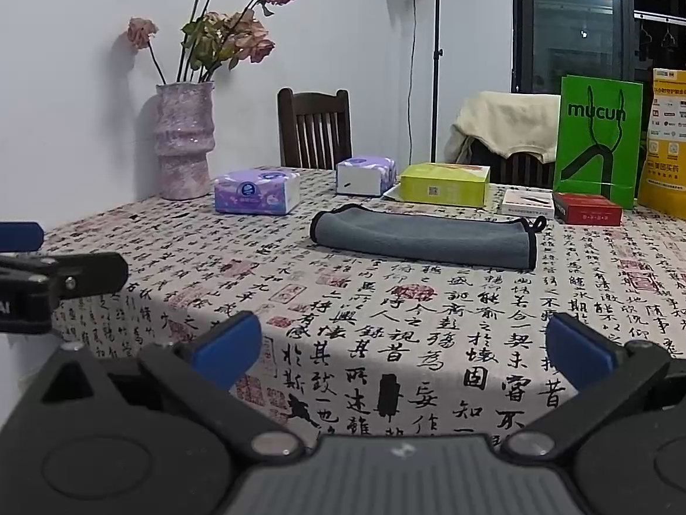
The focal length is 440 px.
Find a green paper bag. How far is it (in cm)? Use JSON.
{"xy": [601, 113], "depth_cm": 83.7}
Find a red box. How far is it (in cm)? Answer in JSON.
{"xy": [574, 208], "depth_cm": 73.6}
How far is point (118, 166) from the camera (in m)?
0.77
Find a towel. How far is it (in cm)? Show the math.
Pixel: (513, 124)
Endpoints: (501, 156), (502, 92)
Apparent size = √((502 - 501)² + (156 - 92)²) = 64 px
Actual size ≈ 26.9 cm
Distance = focal length · actual size / apparent size = 440 · 26.9 / 64 = 184.9 cm
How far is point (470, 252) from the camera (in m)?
0.54
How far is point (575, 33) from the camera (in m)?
2.21
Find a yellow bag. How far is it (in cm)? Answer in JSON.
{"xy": [682, 182], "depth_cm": 78.5}
